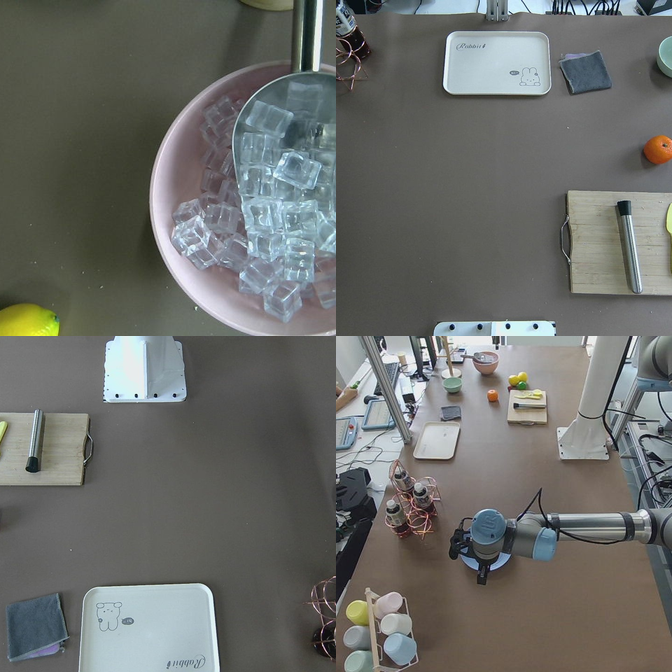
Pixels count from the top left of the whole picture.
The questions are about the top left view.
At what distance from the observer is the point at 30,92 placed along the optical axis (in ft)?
1.127

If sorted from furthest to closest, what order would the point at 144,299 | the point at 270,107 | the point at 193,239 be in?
the point at 144,299 → the point at 193,239 → the point at 270,107

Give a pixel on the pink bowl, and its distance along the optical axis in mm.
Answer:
(158,202), 244 mm

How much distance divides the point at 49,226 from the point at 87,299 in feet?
0.281

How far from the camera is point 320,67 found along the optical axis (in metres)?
0.214

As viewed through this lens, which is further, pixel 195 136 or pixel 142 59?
pixel 142 59

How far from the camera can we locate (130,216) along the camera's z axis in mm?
335

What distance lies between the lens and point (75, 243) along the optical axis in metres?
0.339

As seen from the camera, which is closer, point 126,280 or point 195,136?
point 195,136

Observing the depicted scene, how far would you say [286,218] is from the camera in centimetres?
23.7

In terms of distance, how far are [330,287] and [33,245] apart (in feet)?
0.924

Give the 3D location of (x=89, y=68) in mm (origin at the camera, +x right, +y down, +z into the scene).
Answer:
(-82, -104, 339)

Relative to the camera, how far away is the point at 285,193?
0.239 meters

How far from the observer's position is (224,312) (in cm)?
23.8

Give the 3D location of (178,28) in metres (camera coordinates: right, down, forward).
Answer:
(0.011, -0.144, 0.333)

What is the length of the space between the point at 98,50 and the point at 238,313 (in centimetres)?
28.2

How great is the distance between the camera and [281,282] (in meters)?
0.246

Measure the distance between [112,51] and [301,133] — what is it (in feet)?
0.682
